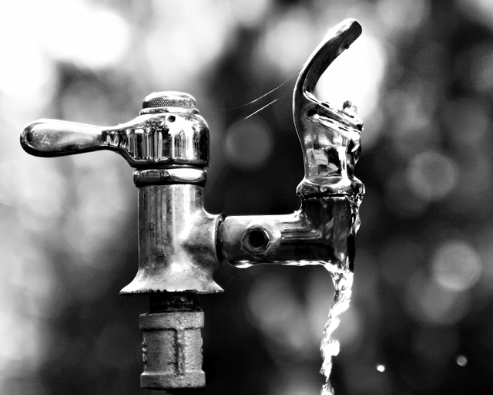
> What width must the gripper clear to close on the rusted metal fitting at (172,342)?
1.0 in
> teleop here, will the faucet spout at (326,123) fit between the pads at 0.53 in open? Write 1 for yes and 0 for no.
0
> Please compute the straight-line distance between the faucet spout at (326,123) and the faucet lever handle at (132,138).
3.4 in
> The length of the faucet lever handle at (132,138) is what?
3.2 in
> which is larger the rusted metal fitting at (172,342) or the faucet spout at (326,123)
the faucet spout
